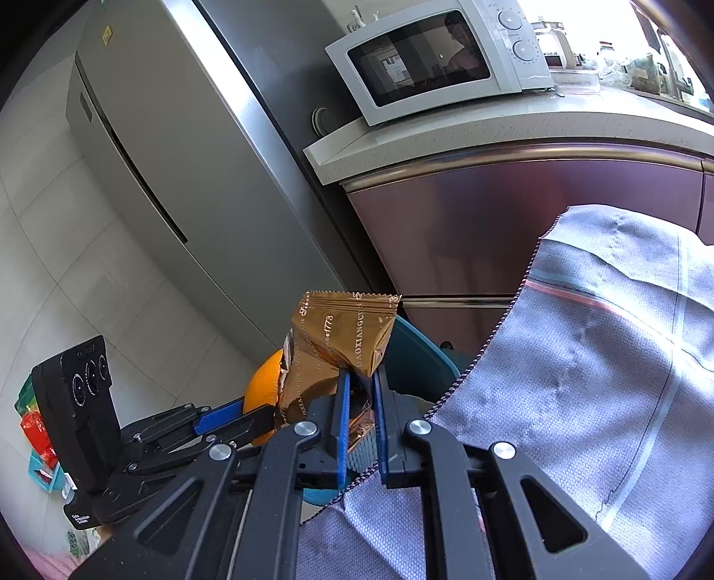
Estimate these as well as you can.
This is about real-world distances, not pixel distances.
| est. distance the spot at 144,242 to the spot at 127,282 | 20.3 cm |
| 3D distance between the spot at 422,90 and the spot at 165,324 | 133.5 cm |
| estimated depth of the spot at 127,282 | 89.2 cm |
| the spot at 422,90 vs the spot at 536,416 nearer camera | the spot at 536,416 |
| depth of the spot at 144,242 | 87.6 cm |
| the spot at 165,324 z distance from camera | 105.8 cm |
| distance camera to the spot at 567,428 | 10.1 cm |
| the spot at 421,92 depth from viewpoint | 43.3 cm |
